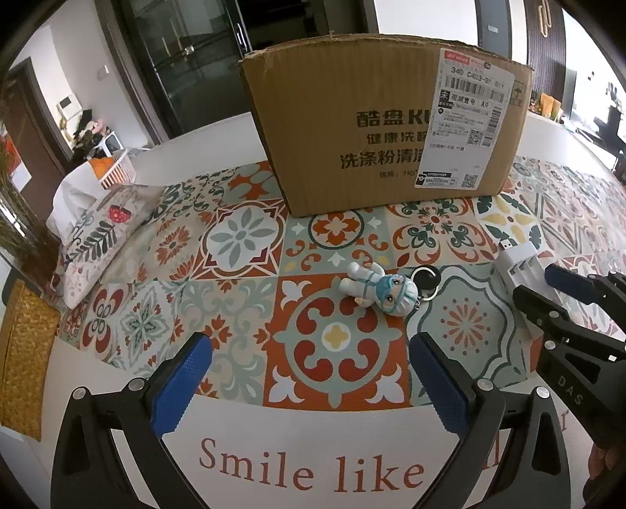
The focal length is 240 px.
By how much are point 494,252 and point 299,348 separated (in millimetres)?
180

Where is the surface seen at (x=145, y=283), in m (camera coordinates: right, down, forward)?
(-0.182, 0.019, 0.221)

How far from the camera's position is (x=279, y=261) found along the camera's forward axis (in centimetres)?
20.1

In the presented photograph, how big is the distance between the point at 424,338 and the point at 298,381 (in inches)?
3.37

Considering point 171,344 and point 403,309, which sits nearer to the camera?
point 403,309

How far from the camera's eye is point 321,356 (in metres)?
0.149

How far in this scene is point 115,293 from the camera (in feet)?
0.738

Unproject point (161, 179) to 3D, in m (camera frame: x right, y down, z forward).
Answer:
(-0.283, -0.164, 0.374)

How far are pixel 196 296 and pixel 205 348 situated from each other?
10.7 cm

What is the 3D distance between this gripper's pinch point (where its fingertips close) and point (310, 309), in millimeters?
40

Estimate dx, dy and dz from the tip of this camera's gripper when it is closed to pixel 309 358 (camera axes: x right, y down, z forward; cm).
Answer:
(0.0, 2.6, 1.9)

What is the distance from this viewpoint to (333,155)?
16.8cm

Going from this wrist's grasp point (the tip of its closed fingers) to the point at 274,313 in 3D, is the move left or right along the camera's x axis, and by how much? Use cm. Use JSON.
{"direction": "left", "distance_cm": 2.7}

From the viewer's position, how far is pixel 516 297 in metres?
0.127

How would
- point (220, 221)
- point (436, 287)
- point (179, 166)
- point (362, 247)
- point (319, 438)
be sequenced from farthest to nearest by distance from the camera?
point (179, 166), point (220, 221), point (362, 247), point (436, 287), point (319, 438)

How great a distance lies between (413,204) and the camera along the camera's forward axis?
0.696 ft

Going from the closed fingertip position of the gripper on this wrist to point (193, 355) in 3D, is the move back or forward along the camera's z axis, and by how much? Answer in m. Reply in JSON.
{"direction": "back", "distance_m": 0.038}

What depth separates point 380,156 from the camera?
0.168 meters

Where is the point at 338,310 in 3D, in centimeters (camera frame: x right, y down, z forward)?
(2.0, 3.1, 16.6)

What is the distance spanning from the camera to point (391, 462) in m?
0.100

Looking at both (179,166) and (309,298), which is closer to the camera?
(309,298)

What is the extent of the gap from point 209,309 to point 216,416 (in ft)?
0.288

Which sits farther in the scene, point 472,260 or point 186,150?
point 186,150

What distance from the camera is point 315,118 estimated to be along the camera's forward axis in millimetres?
142

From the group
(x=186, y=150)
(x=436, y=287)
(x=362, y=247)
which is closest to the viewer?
(x=436, y=287)

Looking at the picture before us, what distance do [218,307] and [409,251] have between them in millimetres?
162

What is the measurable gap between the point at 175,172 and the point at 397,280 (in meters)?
0.428
